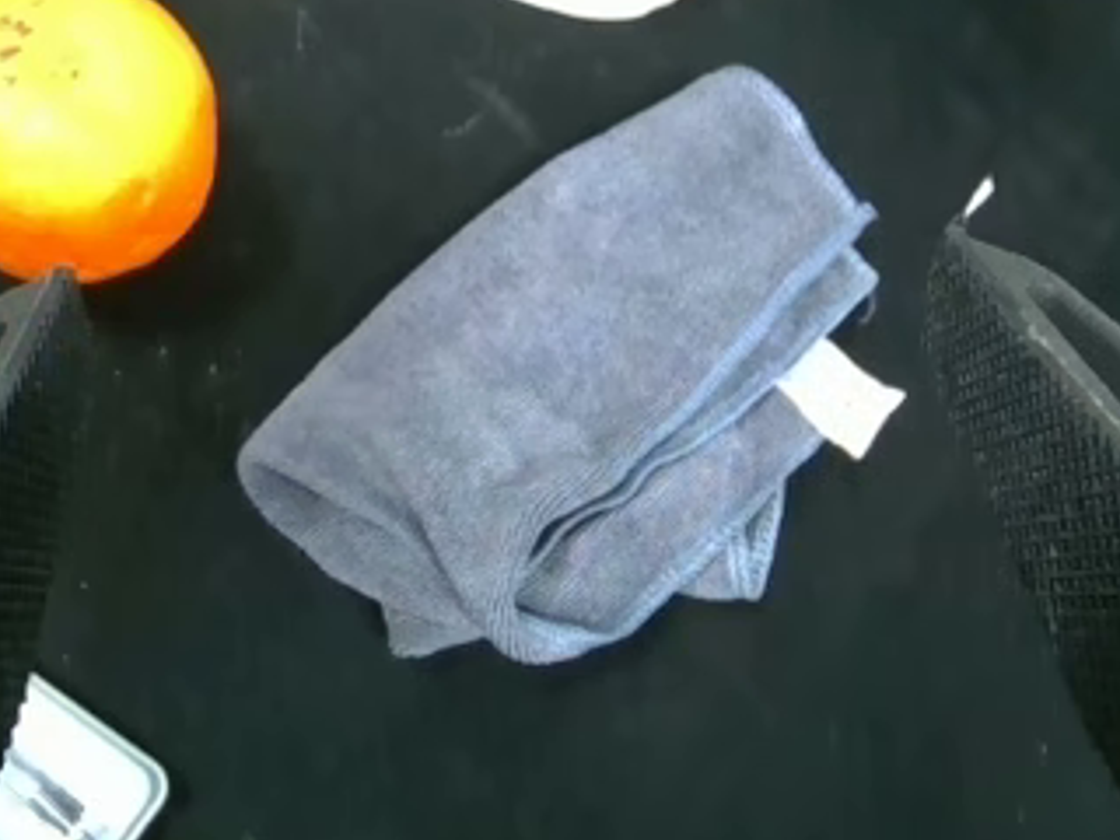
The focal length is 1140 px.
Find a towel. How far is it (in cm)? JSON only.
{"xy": [582, 404], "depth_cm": 28.8}
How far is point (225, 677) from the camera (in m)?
0.26
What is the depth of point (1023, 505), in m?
0.10
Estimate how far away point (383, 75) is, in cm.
33.4
